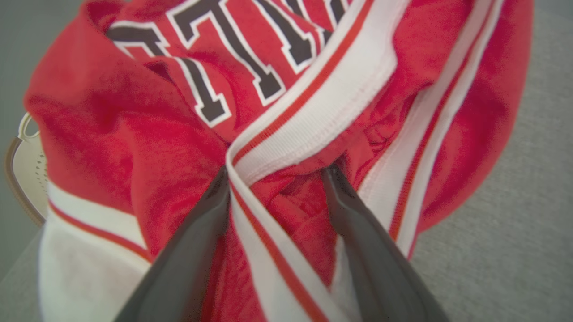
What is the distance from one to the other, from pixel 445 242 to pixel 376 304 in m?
0.069

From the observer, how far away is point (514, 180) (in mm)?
108

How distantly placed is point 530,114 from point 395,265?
146 mm

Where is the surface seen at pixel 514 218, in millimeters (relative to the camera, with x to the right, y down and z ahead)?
(111, 31, 101)

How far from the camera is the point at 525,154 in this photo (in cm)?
11.3

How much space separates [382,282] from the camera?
0.187 feet

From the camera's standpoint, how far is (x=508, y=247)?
96mm

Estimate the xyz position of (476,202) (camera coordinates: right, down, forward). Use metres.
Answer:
(0.096, 0.024, 0.106)

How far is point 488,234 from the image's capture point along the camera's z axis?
100mm

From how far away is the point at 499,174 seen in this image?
11.1 cm

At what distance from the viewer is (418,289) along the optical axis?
5.5 cm

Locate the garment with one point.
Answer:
[134,147]

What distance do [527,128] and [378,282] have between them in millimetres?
141

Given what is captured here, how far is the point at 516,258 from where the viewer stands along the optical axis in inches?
3.68

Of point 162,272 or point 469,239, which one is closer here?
point 162,272

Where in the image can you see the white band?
[322, 111]

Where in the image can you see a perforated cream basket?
(27, 184)

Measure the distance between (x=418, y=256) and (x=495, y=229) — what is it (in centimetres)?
4.0

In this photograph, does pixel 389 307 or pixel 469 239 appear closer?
pixel 389 307

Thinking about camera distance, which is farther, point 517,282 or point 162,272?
point 517,282
